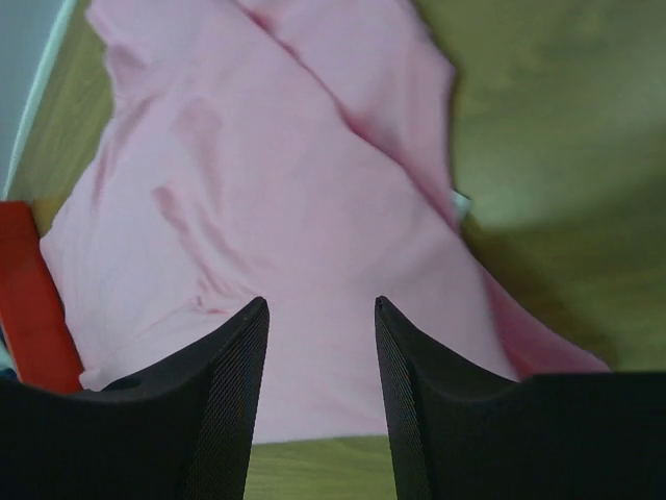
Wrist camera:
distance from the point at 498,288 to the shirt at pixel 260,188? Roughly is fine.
Just about 0.16 m.
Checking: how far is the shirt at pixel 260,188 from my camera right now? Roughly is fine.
Maybe 0.26 m.
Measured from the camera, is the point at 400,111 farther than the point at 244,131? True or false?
false
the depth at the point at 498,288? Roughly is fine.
The camera is 0.18 m from the point at 498,288.
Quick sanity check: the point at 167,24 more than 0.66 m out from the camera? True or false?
false
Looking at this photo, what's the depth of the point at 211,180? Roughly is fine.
The depth is 0.30 m.
